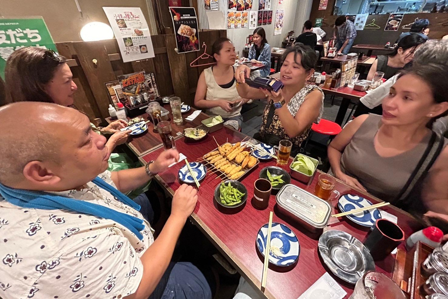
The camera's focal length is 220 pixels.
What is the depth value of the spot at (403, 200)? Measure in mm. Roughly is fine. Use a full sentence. The spot at (403, 200) sits 783mm from the camera.
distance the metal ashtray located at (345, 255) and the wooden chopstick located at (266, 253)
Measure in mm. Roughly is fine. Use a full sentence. The estimated distance from the wooden chopstick located at (266, 253) to the metal ashtray located at (345, 255) is 204mm.
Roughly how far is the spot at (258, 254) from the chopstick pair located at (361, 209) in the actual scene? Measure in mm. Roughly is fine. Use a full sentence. Measured in 3D, the distance from the spot at (258, 254) to the chopstick pair located at (361, 209) is 322mm.
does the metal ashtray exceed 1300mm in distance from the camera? no
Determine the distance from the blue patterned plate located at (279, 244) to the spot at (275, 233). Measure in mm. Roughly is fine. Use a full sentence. As the crow flies, the blue patterned plate located at (279, 244) to the spot at (275, 233) is 32mm.
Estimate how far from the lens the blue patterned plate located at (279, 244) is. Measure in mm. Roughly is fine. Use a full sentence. The camera's distance to the blue patterned plate located at (279, 244) comes out to 570mm.
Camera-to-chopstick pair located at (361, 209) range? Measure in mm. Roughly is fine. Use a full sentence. By my estimate, the chopstick pair located at (361, 209) is 616mm from the camera.
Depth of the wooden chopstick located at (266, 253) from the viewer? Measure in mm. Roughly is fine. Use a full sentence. From the lens, the wooden chopstick located at (266, 253) is about 538mm away.
